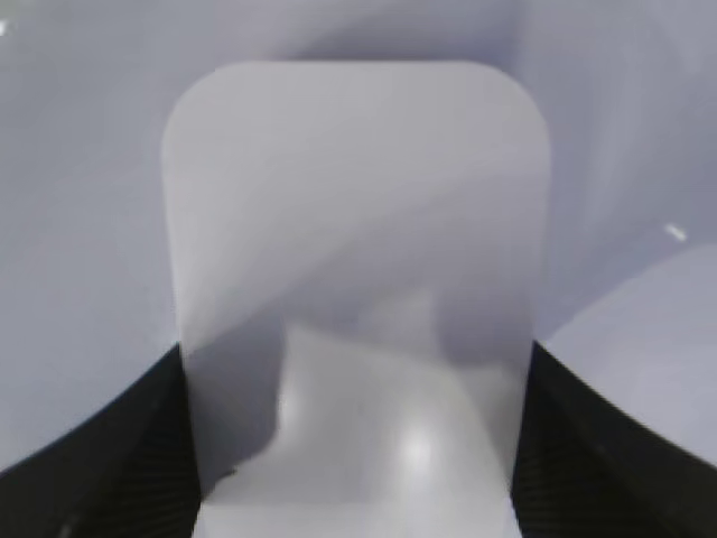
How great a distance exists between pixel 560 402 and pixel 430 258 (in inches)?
1.20

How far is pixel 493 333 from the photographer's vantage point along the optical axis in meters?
0.097

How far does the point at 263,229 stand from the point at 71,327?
76mm

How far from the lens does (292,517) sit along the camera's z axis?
0.108 m

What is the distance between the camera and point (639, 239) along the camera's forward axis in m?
0.127

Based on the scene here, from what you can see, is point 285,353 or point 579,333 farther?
point 579,333

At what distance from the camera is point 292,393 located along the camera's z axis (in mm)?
100

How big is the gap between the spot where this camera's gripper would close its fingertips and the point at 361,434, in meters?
0.021

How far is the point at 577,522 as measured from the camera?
0.252 feet

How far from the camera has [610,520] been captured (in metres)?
0.067

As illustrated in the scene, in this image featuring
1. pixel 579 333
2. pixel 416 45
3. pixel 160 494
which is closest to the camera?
pixel 160 494

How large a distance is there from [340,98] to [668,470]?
0.068m

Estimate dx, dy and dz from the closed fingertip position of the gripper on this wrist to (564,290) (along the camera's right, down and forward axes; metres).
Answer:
(0.050, -0.015, 0.011)

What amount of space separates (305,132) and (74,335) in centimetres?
9.0

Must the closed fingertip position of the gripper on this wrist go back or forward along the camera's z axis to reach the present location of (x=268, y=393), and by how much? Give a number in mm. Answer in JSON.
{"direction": "back", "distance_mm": 22}

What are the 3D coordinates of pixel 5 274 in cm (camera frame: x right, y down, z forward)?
(-8.5, 0.6, 13.2)

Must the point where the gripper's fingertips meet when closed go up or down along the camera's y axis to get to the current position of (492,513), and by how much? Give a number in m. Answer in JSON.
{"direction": "down", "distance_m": 0.026}

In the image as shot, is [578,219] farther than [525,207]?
Yes

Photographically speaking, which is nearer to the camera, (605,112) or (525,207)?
(525,207)

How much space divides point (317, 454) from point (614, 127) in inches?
3.53

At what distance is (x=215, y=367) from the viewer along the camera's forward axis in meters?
0.098

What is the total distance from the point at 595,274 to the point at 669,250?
0.017 meters

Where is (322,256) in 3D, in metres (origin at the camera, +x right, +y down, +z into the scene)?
(-0.007, 0.001, 0.093)

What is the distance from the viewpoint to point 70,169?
0.398 ft

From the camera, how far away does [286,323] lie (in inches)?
3.78

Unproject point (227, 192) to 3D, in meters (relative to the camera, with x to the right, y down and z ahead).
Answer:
(-0.022, -0.009, 0.090)

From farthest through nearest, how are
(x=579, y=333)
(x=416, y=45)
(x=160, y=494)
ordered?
(x=579, y=333)
(x=416, y=45)
(x=160, y=494)
